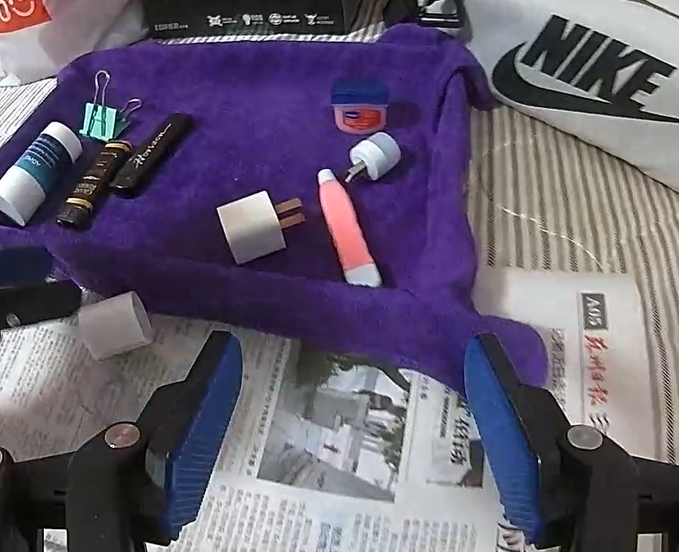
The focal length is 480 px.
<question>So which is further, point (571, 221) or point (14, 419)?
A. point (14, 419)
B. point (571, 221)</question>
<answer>B.</answer>
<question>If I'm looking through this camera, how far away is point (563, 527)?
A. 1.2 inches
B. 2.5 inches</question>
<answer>B.</answer>
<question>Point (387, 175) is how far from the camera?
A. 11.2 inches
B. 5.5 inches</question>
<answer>A.</answer>
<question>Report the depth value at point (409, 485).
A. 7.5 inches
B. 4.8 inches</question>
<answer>A.</answer>
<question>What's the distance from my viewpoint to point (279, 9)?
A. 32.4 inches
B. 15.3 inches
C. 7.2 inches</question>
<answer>B.</answer>
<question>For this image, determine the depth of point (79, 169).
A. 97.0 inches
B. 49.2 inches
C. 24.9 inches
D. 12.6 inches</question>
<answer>D.</answer>
